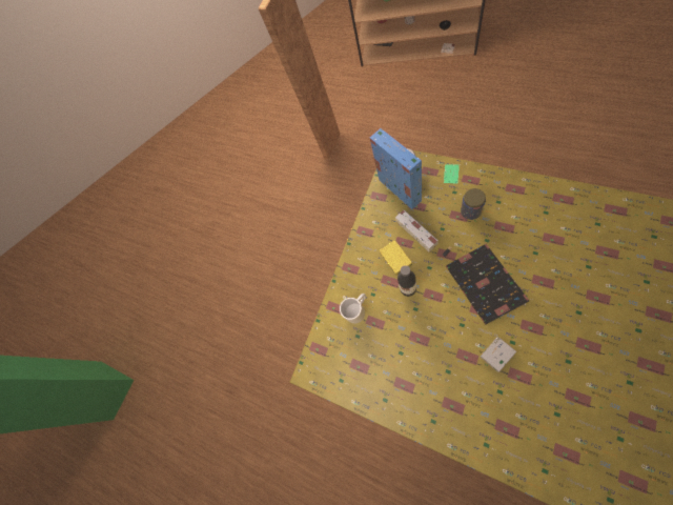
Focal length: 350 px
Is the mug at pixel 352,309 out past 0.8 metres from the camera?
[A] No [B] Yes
B
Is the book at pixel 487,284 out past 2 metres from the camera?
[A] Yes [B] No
B
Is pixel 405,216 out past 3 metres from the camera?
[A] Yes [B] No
B
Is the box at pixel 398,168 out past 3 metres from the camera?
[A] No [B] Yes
A
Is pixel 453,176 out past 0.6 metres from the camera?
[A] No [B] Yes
B
